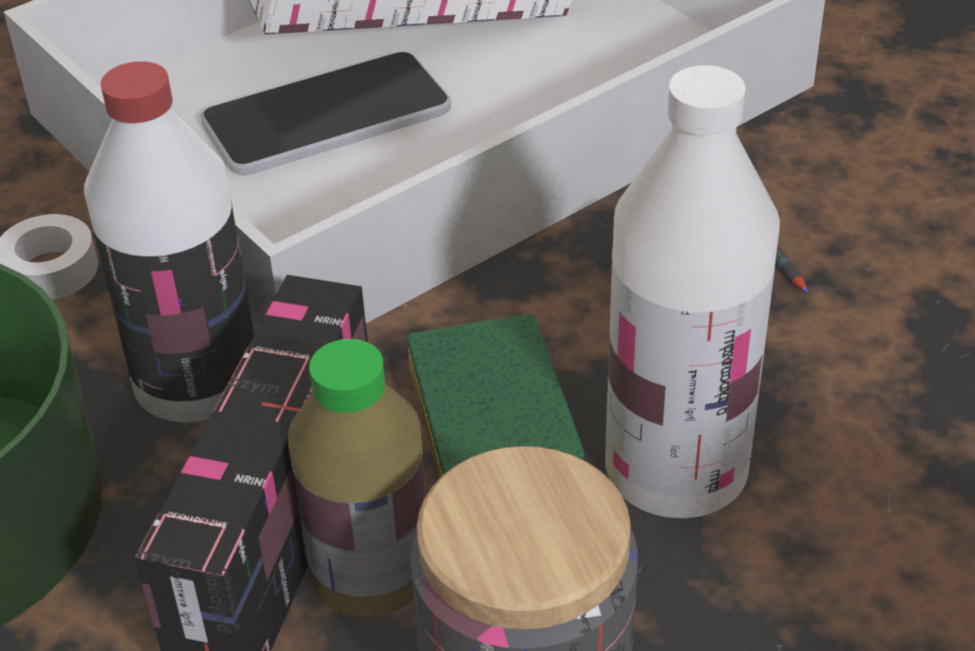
1. Distance, the bottle at <357, 481> to the box at <244, 488>? (in cm) Use a full sentence.
The box at <244, 488> lies at a distance from the bottle at <357, 481> of about 4.8 cm.
2. Where along the depth axis is the point at <743, 562>, counting from the camera? (in cm) Use a full sentence.
The camera sees the point at <743, 562> at a depth of 73.4 cm.
3. Distance from camera to the bottle at <357, 481>: does it exceed 30 cm?
yes
4. The point at <708, 625> and the point at <385, 104>: how much farther off is the second one? (in cm) Use a full sentence.
How much farther the point at <385, 104> is than the point at <708, 625> from the camera: 28.5 cm.
5. camera to the point at <608, 140> distance pls
(in cm) Use a full sentence.
From the viewpoint of this photo, the point at <608, 140> is 91.1 cm away.
6. Camera distance of the box at <244, 488>? (in cm) Use a full sentence.
The box at <244, 488> is at a depth of 66.1 cm.
